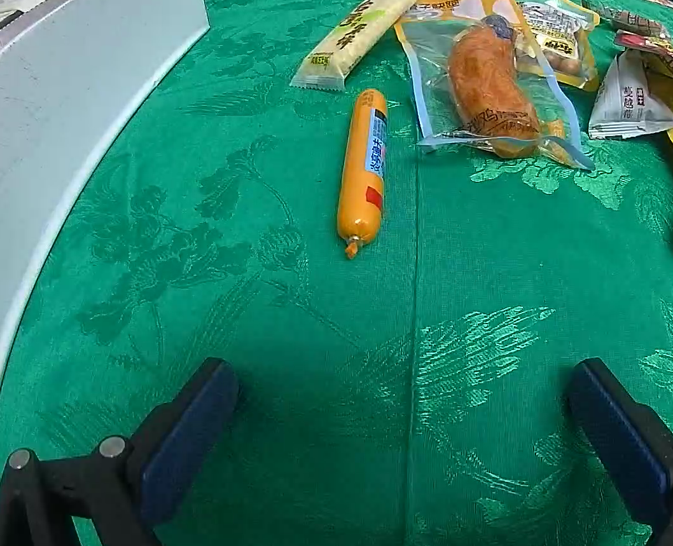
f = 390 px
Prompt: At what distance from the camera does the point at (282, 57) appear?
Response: Approximately 24.4 cm

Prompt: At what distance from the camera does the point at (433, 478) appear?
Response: Approximately 9.4 cm

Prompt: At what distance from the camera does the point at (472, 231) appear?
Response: Approximately 13.8 cm

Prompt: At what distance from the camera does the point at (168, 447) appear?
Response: Approximately 7.5 cm

